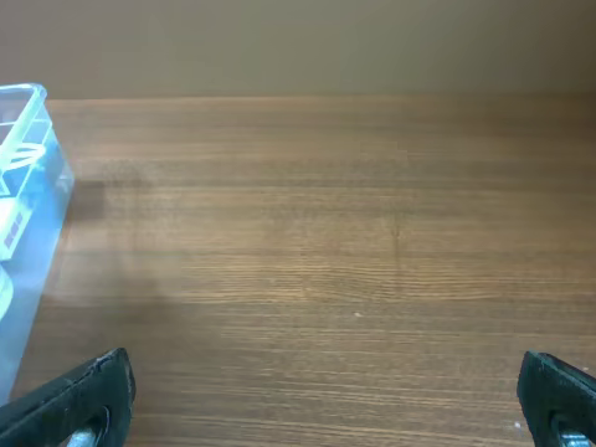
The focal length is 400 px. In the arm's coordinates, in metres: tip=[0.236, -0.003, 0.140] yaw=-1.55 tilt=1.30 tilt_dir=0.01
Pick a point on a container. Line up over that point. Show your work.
Container: pixel (1, 235)
Where the gripper would land: below the picture
Error right in the picture ≈ -0.231 m
Error up in the picture ≈ 0.153 m
Picture right, in the arm's axes = (cos(yaw), sin(yaw)) = (cos(-1.55), sin(-1.55)) = (0.021, -1.000)
Picture up, in the arm's axes = (-sin(yaw), cos(yaw)) = (1.000, 0.021)
Move = error right × picture right + error up × picture up = -0.231 × (0.021, -1.000) + 0.153 × (1.000, 0.021) = (0.148, 0.234) m
Goal = tip + move = (0.236, -0.003) + (0.148, 0.234) = (0.384, 0.231) m
Length of the move = √(0.148² + 0.234²) = 0.277 m
Lined up before moving (within 0.02 m)? 0.277 ≥ 0.02, so no
